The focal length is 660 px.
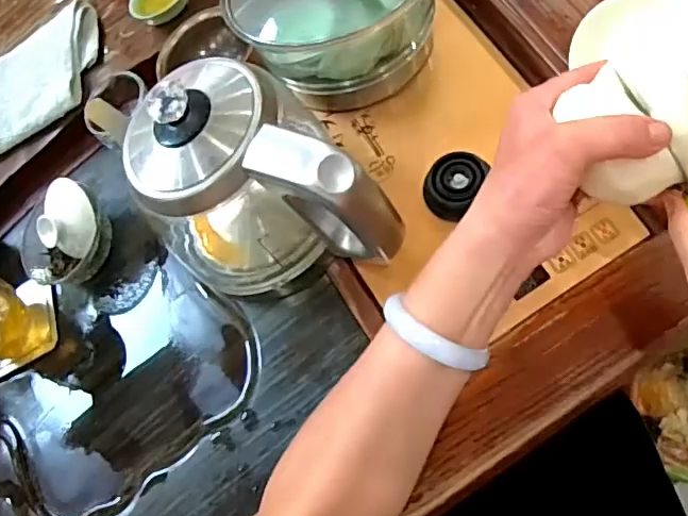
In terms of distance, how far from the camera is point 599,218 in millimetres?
455

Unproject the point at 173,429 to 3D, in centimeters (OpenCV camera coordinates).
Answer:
(-13.9, 12.4, 48.7)

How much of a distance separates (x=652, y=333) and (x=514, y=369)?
97 millimetres

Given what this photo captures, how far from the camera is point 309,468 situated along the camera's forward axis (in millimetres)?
331

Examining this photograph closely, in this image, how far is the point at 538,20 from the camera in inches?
19.58

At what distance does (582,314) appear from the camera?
0.406m

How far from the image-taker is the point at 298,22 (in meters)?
0.518

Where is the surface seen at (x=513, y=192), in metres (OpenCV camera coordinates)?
(0.080, -0.032, 0.306)

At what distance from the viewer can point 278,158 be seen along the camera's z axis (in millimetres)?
380

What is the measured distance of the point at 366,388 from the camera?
0.331m

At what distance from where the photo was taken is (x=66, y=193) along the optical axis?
515 millimetres

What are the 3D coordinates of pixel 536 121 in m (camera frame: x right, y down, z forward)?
(0.092, -0.070, 0.313)

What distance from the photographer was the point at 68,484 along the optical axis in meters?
0.499
